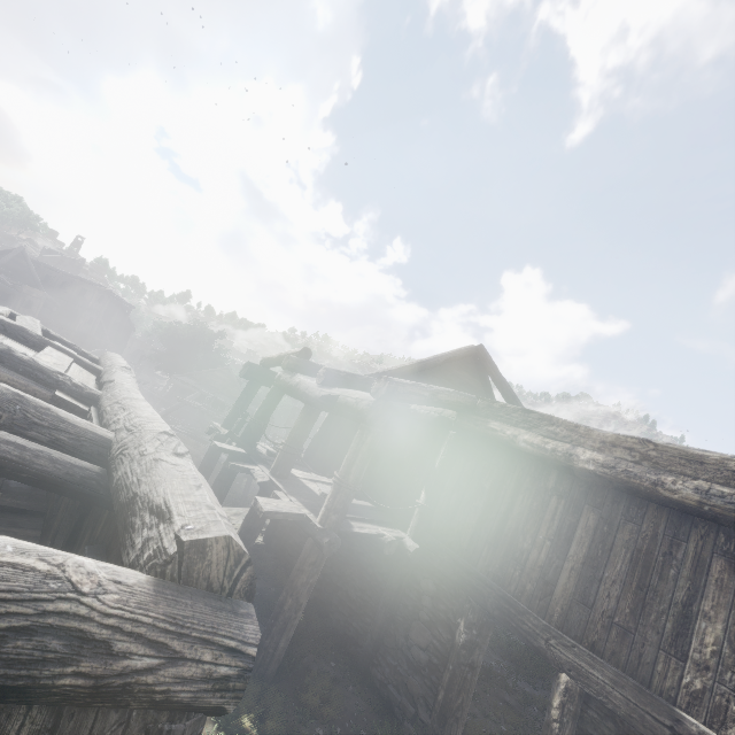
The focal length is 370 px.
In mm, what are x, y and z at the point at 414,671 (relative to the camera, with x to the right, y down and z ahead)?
(776, 5069, 6133)

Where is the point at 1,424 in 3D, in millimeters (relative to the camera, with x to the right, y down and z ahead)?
(-2648, 411, 2660)

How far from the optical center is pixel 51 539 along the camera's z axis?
4746 mm

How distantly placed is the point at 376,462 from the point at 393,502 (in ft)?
3.88

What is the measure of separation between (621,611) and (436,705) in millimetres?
3151

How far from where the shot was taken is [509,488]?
6.34 m

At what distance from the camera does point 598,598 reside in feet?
15.9

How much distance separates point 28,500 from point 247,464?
153 inches

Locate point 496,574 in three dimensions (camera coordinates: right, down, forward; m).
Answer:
(2.05, 3.29, 5.84)

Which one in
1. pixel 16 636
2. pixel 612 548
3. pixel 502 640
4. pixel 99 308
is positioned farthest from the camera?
pixel 99 308

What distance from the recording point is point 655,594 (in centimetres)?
446

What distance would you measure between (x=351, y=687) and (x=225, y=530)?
660cm

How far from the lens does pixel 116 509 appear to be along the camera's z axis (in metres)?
2.32

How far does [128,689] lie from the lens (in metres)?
1.33

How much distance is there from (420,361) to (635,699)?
31.7ft

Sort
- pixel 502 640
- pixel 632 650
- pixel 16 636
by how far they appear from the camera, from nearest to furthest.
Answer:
1. pixel 16 636
2. pixel 632 650
3. pixel 502 640

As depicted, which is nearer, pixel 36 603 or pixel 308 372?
pixel 36 603

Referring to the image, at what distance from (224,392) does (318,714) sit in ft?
139

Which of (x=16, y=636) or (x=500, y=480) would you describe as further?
(x=500, y=480)

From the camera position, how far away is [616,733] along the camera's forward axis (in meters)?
4.19

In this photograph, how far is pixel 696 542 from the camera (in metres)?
4.42

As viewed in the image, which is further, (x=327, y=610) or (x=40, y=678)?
(x=327, y=610)

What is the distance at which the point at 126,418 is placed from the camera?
3479mm
